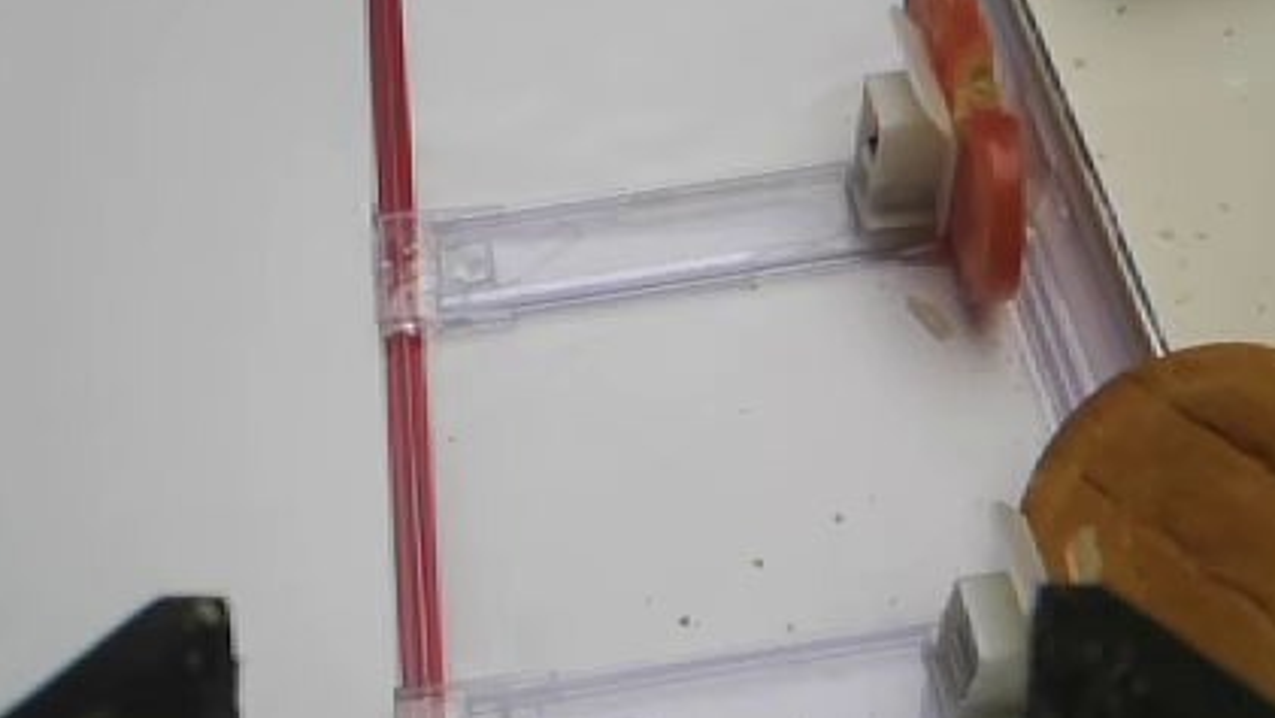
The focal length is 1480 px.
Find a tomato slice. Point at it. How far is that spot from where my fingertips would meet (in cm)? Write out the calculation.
Where the fingertips would meet: pixel (633, 694), depth ~ 12.1 cm
Tomato slice: pixel (991, 195), depth ~ 34.5 cm
Forward = object depth - fingertip depth = 34.5 - 12.1 = 22.4 cm
Right of the fingertips ~ 8.5 cm
Down from the fingertips ~ -6.4 cm
Total distance = sqrt(forward**2 + right**2 + down**2) = sqrt(22.4**2 + 8.5**2 + (-6.4)**2) = 24.8 cm
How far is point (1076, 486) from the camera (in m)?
0.325
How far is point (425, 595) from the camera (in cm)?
35.6
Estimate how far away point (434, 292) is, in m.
0.404
